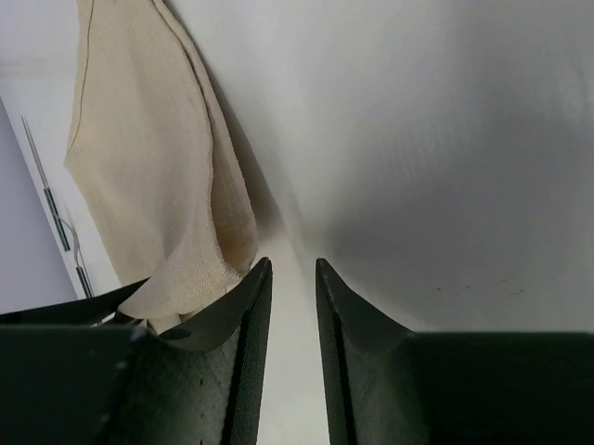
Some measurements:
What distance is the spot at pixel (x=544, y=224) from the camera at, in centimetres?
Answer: 9 cm.
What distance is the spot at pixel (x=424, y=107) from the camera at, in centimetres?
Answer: 11 cm.
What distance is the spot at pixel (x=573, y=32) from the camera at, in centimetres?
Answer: 8 cm.
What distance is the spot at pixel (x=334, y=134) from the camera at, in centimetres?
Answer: 13 cm.
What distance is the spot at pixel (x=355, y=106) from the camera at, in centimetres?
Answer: 12 cm.
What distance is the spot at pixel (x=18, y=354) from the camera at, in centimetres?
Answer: 3 cm.
